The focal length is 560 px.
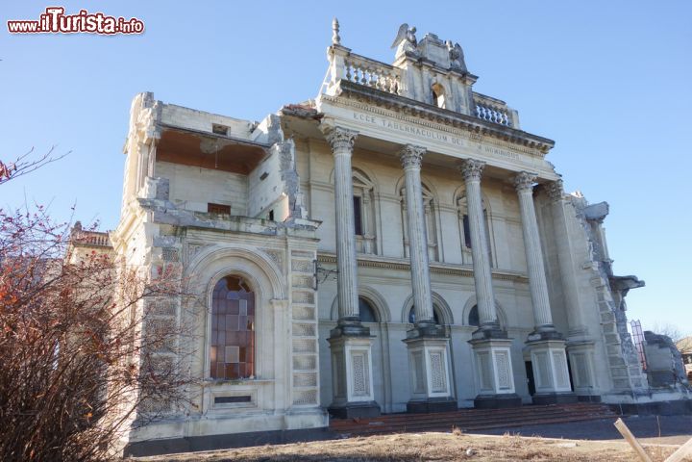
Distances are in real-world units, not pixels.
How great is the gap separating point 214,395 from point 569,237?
2095 centimetres

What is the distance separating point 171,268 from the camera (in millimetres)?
11867

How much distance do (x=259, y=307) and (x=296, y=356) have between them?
1.90 m

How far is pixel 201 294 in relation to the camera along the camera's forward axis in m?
16.7

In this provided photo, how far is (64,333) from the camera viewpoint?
23.9 ft

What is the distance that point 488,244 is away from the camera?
2970 centimetres

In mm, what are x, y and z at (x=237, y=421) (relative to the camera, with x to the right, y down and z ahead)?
(-3067, 5384, 15852)

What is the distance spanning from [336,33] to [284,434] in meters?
16.9

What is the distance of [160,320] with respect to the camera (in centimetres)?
1529

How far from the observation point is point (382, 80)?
25656 millimetres

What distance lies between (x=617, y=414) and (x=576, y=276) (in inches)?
277

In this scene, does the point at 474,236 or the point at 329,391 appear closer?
the point at 329,391

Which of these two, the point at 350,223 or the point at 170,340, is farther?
the point at 350,223

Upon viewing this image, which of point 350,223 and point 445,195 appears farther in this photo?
point 445,195

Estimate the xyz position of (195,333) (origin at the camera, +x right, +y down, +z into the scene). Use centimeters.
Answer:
(-434, 296, 1614)

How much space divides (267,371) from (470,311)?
1389cm

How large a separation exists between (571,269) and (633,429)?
1171 centimetres

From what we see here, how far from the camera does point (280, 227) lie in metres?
18.3

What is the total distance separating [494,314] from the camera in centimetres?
2453

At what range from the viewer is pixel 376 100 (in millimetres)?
24047

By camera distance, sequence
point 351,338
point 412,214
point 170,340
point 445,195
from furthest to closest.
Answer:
point 445,195 → point 412,214 → point 351,338 → point 170,340

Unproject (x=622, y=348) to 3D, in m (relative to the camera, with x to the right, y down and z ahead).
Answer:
(12.99, 5.53, 26.27)

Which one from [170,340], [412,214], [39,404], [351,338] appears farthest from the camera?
[412,214]
